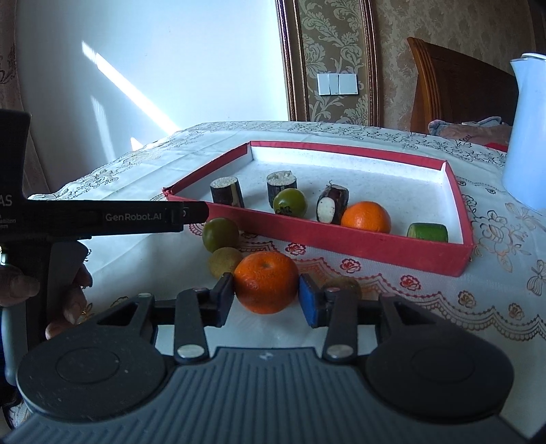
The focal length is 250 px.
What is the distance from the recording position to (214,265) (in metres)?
0.197

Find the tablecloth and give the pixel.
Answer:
(429, 304)

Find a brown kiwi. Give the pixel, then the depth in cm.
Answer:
(224, 261), 19.5 cm

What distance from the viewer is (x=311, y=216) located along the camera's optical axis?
0.264m

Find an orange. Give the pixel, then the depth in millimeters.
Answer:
[266,282], 129 millimeters

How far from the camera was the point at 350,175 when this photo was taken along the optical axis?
33.6cm

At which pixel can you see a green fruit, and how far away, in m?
[220, 234], 0.225 m

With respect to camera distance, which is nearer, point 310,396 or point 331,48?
point 310,396

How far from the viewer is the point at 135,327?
6.2 centimetres

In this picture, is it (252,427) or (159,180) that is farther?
(159,180)

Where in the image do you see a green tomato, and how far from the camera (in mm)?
(290, 203), 246 mm

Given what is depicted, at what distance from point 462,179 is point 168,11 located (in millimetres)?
1098

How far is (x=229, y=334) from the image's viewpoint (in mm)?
157

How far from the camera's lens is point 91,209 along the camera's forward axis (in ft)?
0.383

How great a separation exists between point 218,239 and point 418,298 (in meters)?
0.173

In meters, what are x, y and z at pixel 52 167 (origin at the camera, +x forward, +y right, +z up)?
(0.917, -1.053, 0.241)

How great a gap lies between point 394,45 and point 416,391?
1.303 meters

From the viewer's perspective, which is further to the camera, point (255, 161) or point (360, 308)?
point (255, 161)

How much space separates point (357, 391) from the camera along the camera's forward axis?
0.137ft

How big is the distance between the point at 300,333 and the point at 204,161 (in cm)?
39.5

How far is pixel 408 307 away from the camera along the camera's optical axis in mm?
71

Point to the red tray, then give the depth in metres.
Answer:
(358, 246), 0.196 metres

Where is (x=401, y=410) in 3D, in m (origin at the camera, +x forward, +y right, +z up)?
(0.034, 0.027, -0.039)
